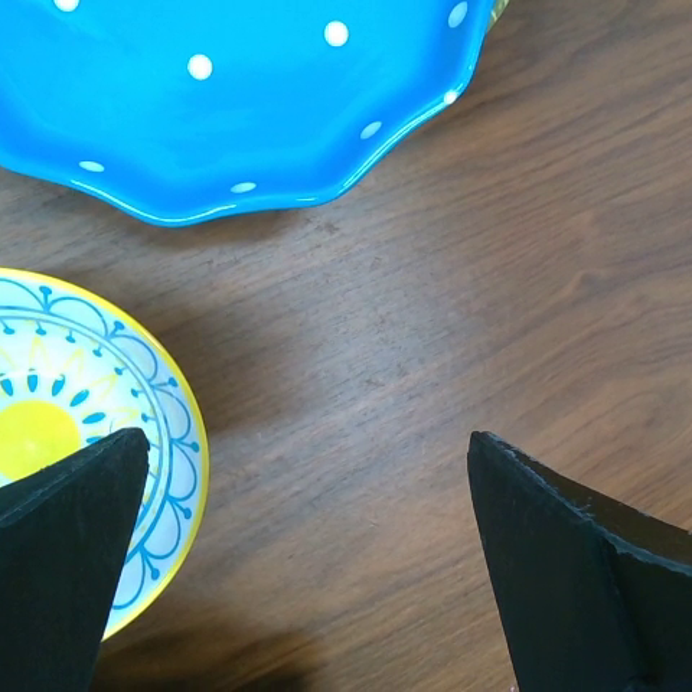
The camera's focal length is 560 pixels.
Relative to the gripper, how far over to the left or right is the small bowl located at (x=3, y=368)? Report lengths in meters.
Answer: left 0.108 meters
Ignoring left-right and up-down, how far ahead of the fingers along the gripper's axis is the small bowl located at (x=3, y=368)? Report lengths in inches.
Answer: ~1.8 inches
